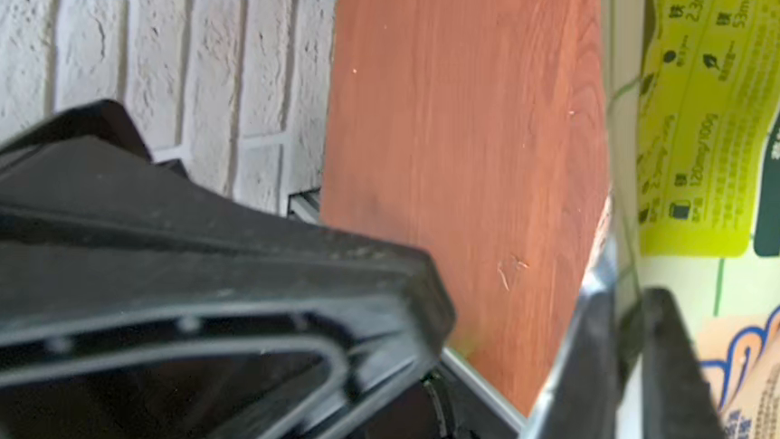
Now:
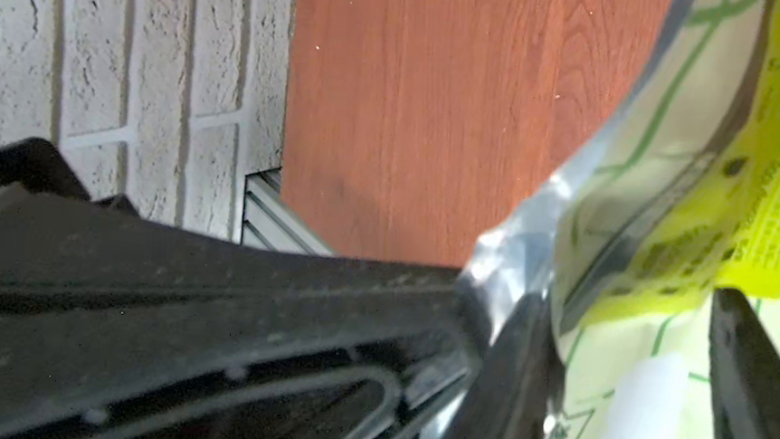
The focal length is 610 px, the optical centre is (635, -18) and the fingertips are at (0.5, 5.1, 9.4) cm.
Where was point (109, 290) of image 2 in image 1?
[111, 225]
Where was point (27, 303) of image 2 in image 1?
[41, 231]
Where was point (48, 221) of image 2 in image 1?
[88, 161]
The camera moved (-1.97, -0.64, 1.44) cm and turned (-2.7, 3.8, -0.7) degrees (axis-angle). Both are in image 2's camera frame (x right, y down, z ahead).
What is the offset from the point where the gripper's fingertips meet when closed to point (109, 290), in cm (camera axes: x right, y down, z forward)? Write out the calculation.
In image 1: (111, 225)
Lens distortion: small
Corrected for the turn = (111, 225) rotated by (2.7, -3.8, 0.7) degrees = (44, 199)
Shift in y = 199 - 290 = -91 px
Pixels from centre = 199 - (-18) = 217 px
Depth = (focal length * move down - pixels from centre * move ahead) / shift = (610 * (-0.64) - 217 * 1.44) / (-91) = (-390.4 - 312.48) / (-91) = -702.88 / (-91) = 7.7 cm
Right of the camera: about -6.6 cm
Down from the camera: about 3.6 cm
Offset = (right, down, depth) - fingertips = (-6.6, 3.6, 7.7) - (0.5, 5.1, 9.4) = (-7.1, -1.5, -1.7) cm
Is that point where the fingertips would close? no
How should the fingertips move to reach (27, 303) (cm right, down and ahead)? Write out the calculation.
In image 1: (41, 231)
Lens distortion: small
Corrected for the turn = (41, 231) rotated by (2.7, -3.8, 0.7) degrees = (-34, 206)
Shift in y = 206 - 303 = -97 px
Pixels from centre = 206 - (-18) = 224 px
Depth = (focal length * move down - pixels from centre * move ahead) / shift = (610 * (-0.64) - 224 * 1.44) / (-97) = (-390.4 - 322.56) / (-97) = -712.96 / (-97) = 7.4 cm
Right of the camera: about -7.3 cm
Down from the camera: about 3.6 cm
Offset = (right, down, depth) - fingertips = (-7.3, 3.6, 7.4) - (0.5, 5.1, 9.4) = (-7.8, -1.5, -2.0) cm
Is that point where the fingertips would close? no
